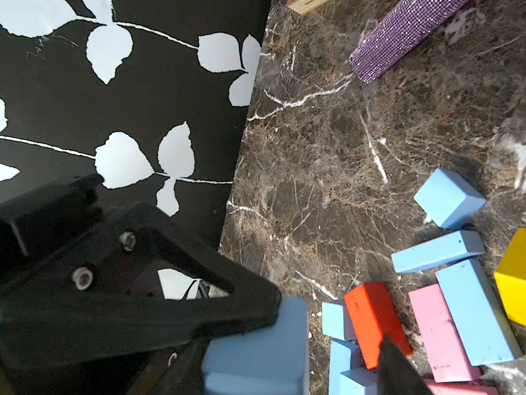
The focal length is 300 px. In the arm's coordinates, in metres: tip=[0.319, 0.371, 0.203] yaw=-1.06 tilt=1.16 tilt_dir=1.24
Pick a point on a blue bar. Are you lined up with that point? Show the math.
Blue bar: at (257, 370)
Going straight down, the gripper lands at: (290, 349)
Error right in the image ≈ 0.004 m
Error up in the image ≈ -0.003 m
Image right, in the arm's axes = (cos(yaw), sin(yaw)) = (cos(-1.06), sin(-1.06)) = (0.489, -0.872)
Image up, in the arm's axes = (-sin(yaw), cos(yaw)) = (0.872, 0.489)
Move = error right * image right + error up * image up = 0.004 * (0.489, -0.872) + (-0.003) * (0.872, 0.489) = (-0.001, -0.005) m
Target = tip + move = (0.319, 0.371) + (-0.001, -0.005) = (0.318, 0.366) m
Length of the move = sqrt((-0.001)^2 + (-0.005)^2) = 0.005 m
Lined up (within 0.02 m)? 0.005 < 0.02, so yes
